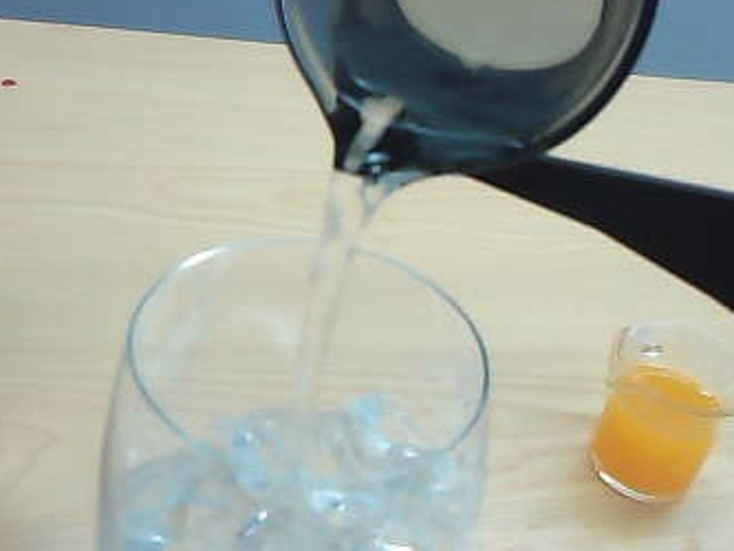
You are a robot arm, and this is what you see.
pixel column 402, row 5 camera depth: 182 mm.
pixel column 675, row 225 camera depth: 163 mm.
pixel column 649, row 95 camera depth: 764 mm.
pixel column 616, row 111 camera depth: 734 mm.
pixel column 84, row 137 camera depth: 597 mm.
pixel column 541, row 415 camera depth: 465 mm.
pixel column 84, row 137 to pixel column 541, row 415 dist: 310 mm.
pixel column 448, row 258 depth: 557 mm.
